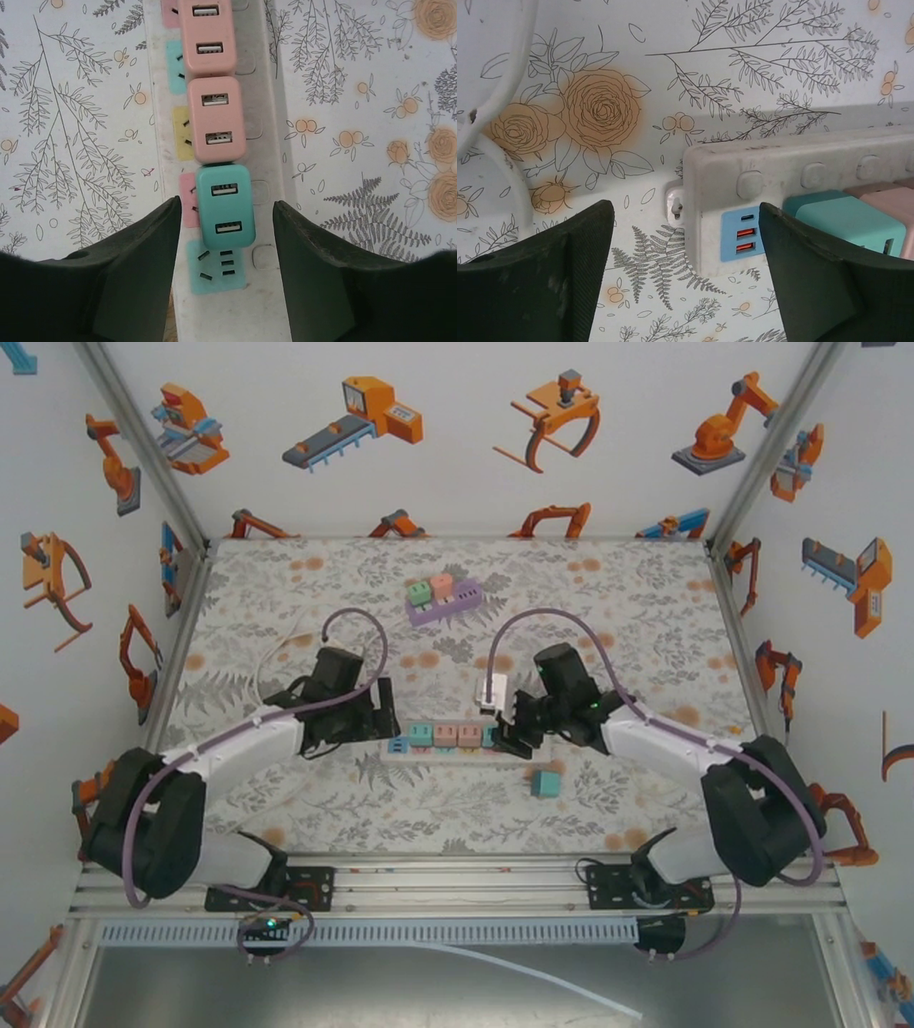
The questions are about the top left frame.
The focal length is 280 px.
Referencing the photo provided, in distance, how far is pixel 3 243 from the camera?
192 mm

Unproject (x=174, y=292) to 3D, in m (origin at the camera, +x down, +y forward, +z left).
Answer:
(0.076, 0.173, 0.034)

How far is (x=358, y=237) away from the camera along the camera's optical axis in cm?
21.7

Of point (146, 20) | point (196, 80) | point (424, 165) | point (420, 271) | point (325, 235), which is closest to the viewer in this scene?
point (420, 271)

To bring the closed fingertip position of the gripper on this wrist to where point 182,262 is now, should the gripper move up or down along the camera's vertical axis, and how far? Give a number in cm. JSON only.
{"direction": "down", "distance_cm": 3.8}

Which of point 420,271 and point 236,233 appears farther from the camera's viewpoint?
point 236,233

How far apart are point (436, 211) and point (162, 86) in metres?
0.230

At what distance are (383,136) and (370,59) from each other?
6.2cm

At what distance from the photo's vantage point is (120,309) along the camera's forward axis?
7.0cm

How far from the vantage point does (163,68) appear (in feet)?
0.572

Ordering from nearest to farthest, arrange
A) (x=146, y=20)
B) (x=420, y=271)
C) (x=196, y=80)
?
(x=420, y=271) → (x=196, y=80) → (x=146, y=20)

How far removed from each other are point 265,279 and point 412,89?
0.188 m

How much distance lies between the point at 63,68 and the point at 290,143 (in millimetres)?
172

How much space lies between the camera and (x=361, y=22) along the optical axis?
0.720ft

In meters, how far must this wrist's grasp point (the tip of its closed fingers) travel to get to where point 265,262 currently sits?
0.055

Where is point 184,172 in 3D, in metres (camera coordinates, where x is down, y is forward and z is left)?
(0.002, 0.175, 0.029)

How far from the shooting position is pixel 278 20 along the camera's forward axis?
21.3 cm

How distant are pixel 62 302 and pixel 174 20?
0.172 metres

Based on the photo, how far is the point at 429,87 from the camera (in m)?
0.224

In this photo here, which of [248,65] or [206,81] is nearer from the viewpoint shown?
[206,81]

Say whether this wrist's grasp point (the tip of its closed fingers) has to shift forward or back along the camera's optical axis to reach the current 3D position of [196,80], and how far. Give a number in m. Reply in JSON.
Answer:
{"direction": "back", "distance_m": 0.019}

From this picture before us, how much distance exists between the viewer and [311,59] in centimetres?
21.5

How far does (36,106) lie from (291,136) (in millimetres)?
184

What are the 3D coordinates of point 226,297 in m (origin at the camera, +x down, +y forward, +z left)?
(0.080, 0.176, 0.002)

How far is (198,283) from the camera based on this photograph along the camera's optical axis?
0.571 feet

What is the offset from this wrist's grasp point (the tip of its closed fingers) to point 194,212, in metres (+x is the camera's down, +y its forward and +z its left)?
(0.007, 0.026, 0.020)

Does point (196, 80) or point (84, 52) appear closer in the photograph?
point (196, 80)
